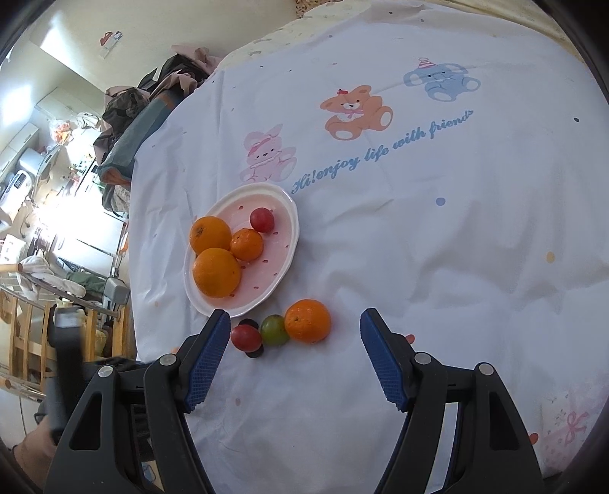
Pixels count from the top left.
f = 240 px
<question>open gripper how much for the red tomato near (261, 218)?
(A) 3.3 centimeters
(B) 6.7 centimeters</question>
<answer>(A) 3.3 centimeters</answer>
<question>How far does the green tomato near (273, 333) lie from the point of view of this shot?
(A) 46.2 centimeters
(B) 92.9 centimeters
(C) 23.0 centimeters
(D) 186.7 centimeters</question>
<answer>(C) 23.0 centimeters</answer>
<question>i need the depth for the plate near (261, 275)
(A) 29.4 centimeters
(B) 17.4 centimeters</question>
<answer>(A) 29.4 centimeters</answer>
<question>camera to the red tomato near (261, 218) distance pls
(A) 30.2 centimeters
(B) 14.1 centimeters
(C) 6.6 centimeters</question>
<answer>(A) 30.2 centimeters</answer>
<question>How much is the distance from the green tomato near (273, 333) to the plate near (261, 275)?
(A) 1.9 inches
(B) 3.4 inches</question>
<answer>(B) 3.4 inches</answer>
